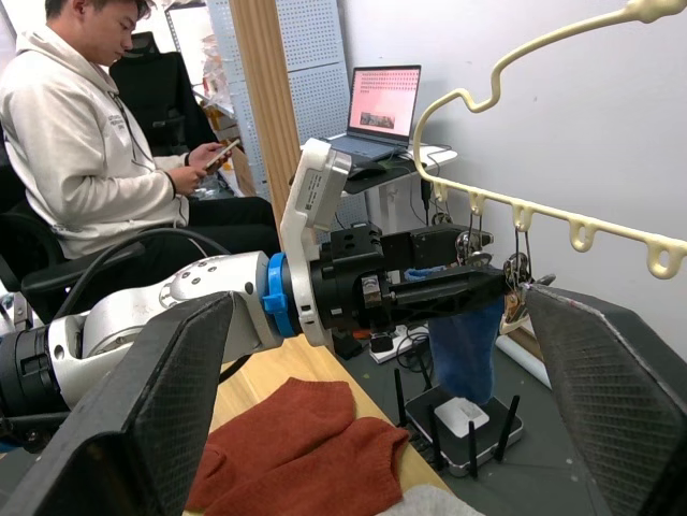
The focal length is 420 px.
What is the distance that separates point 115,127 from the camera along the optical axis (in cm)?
96.1

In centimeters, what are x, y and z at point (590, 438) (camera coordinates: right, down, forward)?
(4.6, 3.4, 7.8)

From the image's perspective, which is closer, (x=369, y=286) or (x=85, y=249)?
(x=369, y=286)

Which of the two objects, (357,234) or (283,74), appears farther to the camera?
(283,74)

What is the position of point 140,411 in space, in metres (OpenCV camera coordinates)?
(-0.030, 0.023, 0.061)

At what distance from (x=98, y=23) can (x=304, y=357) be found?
3.053 feet

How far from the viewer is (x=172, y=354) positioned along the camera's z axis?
2.82 inches

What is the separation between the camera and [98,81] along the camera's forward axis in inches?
37.94

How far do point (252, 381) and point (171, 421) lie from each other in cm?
43.3

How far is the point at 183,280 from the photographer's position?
0.246 m

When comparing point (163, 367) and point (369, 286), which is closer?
point (163, 367)

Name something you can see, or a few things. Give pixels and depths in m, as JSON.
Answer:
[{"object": "blue sock", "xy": [465, 344], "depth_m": 0.262}, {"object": "laptop", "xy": [384, 102], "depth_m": 1.365}, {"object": "person", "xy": [74, 139], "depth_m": 0.886}]

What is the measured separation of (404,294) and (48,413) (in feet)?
0.644

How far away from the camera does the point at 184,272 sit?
0.825 ft

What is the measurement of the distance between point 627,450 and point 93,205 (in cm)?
106.0

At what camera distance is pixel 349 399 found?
16.82 inches

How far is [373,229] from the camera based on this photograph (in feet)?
0.831

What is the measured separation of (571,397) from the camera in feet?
0.276
